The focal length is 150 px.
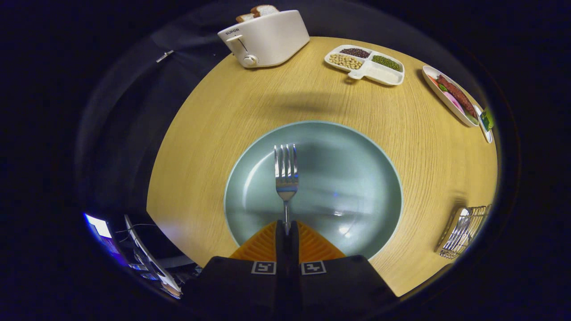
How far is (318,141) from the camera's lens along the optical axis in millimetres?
171

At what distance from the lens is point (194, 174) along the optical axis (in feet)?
0.76

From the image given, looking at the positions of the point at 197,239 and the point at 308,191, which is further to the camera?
the point at 197,239

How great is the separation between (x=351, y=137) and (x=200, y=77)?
0.84 meters

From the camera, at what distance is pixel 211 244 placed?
19.3 centimetres

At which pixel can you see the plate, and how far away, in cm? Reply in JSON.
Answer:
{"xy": [357, 178], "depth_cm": 15.5}

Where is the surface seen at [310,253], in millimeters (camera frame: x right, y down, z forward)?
(14, 67, 81)

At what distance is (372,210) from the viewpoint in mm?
141

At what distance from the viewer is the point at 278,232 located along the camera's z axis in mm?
114

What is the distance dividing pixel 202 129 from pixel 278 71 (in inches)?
8.31

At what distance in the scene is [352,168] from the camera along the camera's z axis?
0.16m

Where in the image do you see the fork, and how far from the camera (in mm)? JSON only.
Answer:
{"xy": [286, 171], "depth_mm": 168}

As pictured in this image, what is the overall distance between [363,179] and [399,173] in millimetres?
56

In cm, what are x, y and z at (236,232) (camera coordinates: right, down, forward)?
(-6.6, 9.5, 15.7)

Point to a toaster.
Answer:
(267, 38)

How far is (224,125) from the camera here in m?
0.24

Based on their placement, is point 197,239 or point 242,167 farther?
point 197,239

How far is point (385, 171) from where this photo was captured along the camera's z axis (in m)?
0.14

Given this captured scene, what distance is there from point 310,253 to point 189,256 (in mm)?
308

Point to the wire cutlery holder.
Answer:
(461, 232)
